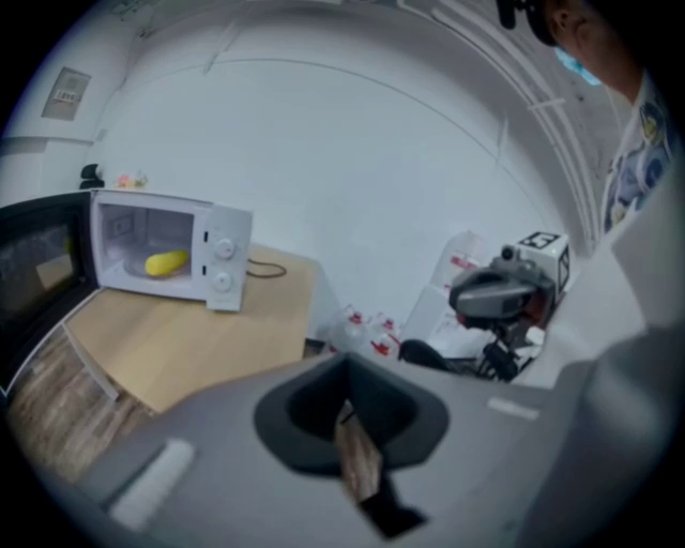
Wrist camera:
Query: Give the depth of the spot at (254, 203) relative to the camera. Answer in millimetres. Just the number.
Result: 892
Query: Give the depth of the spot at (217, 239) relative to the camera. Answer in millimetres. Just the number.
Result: 271
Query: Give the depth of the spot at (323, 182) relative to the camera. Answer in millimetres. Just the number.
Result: 916
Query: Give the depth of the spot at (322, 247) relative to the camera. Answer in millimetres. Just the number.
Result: 1041
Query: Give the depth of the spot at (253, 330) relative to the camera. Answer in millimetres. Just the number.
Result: 334
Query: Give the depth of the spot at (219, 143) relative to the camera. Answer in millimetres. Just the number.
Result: 730
